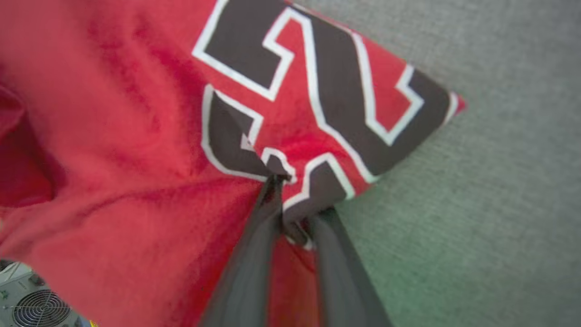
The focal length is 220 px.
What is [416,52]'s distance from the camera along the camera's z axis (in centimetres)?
7.3

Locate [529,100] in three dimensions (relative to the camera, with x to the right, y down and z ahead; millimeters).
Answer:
(77, -20, 67)

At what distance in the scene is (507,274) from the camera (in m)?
0.07

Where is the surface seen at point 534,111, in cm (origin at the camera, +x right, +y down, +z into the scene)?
(7.9, -1.6, 6.7)

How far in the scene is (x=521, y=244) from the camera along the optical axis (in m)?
0.07

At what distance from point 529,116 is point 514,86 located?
0.41 inches

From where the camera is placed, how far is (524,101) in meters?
0.07

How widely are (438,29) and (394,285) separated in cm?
9.2

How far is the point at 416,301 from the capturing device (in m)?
0.08

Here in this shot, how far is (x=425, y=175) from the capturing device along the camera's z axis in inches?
2.99

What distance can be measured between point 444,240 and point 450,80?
0.06 metres

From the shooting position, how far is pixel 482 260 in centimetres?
7.5

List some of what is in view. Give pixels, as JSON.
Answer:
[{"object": "garment", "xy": [136, 114]}, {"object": "fan grille", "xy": [41, 309]}]

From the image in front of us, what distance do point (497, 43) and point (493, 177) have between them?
44 mm

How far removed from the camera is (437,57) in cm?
7.1
